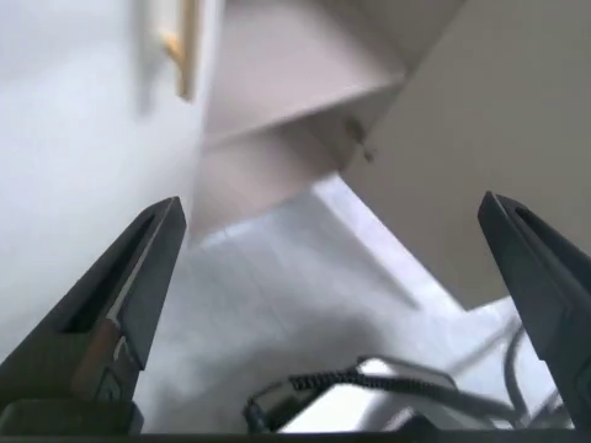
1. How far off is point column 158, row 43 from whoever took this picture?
About 10.8 in from the camera.
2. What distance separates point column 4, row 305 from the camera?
Point column 4, row 305 sits about 19.1 in away.
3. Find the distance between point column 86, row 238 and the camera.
Point column 86, row 238 sits about 17.8 in away.
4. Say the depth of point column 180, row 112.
Its depth is about 14.0 in.
